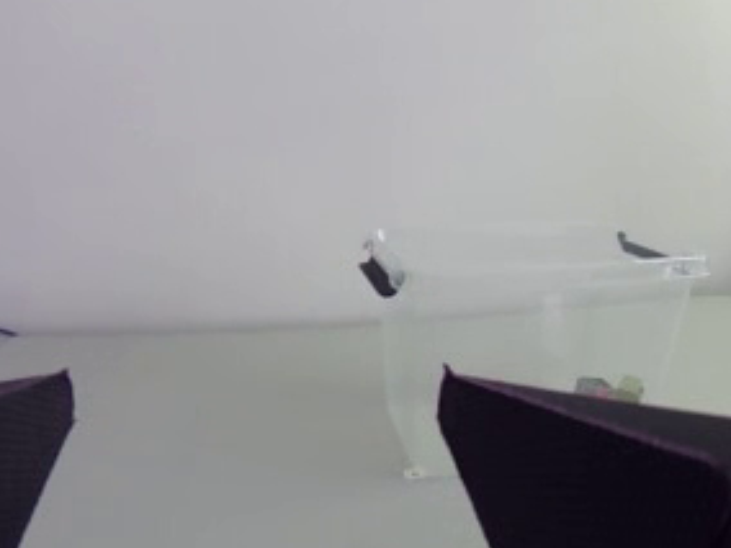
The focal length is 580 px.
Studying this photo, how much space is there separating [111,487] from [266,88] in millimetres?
537

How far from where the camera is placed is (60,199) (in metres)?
0.716

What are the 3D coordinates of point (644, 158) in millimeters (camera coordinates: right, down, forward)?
(476, -182, 890)

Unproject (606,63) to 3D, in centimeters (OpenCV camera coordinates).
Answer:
(39.7, -32.3, 83.6)

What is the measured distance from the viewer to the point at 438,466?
0.464 m

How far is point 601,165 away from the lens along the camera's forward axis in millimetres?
875

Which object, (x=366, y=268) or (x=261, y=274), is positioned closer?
(x=366, y=268)

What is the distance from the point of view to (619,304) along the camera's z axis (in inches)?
17.83

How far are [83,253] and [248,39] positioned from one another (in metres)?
0.374

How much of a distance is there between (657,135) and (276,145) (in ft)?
2.089

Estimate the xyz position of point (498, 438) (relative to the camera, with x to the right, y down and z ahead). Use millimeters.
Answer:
(22, 26, 89)

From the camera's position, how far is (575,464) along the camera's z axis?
70mm

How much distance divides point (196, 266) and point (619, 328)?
55.2 centimetres

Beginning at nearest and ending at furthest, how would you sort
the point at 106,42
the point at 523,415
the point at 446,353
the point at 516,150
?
1. the point at 523,415
2. the point at 446,353
3. the point at 106,42
4. the point at 516,150

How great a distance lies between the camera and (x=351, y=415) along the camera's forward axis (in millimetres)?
569

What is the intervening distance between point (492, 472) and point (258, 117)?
718mm

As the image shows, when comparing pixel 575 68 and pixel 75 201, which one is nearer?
pixel 75 201

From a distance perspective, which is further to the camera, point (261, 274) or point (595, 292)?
point (261, 274)

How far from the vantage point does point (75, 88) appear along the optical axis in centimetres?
68.3

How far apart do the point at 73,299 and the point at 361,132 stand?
0.472 meters

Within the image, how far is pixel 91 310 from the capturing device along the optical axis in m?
0.763

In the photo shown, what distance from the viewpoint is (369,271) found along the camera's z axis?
0.480 m

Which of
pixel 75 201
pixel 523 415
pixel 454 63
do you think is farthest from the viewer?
pixel 454 63
